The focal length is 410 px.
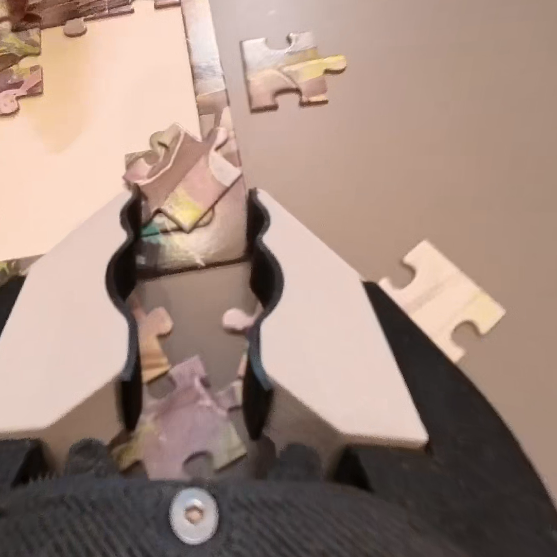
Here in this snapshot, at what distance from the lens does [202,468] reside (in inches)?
5.48

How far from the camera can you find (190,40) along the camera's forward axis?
0.162 meters

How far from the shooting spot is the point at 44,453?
0.060m

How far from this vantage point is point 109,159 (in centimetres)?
15.0

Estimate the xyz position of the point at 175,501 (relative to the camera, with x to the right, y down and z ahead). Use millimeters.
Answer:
(-14, 27, 54)

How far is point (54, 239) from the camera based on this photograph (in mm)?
143

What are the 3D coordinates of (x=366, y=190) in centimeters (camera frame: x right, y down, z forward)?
(3.0, -3.4, 16.1)

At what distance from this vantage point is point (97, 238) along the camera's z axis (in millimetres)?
97

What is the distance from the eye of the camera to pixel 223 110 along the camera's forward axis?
0.159m

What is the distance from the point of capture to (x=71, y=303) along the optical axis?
0.080 metres

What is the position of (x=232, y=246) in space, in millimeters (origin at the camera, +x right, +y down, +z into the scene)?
(-19, -13, 151)

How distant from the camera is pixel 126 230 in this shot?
101 mm
